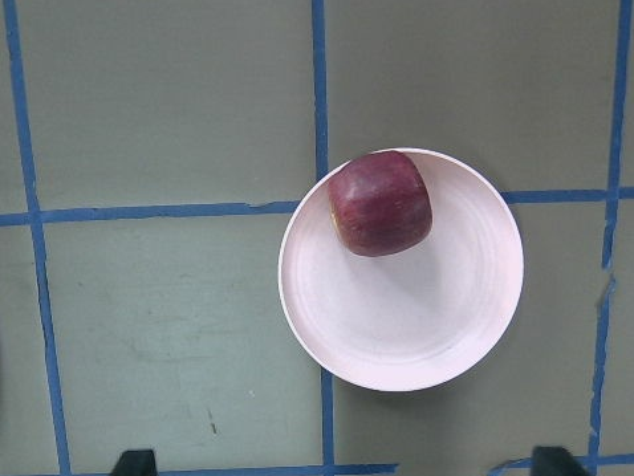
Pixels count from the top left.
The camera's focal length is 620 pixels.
- How wide should I open the fingers to get around the dark red apple?
- approximately 2.7in
- How far into the scene is the dark red apple, counting from the camera?
- approximately 17.1in
